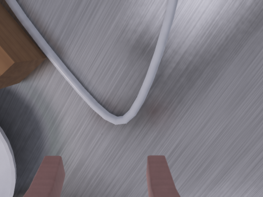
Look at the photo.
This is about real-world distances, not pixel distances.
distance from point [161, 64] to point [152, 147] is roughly 66 millimetres
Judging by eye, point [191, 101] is 178 millimetres from the camera.
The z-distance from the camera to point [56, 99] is 184 millimetres.
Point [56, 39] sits 174 millimetres from the camera.
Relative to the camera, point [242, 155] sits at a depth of 186 millimetres.
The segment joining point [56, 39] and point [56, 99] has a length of 46 millimetres.
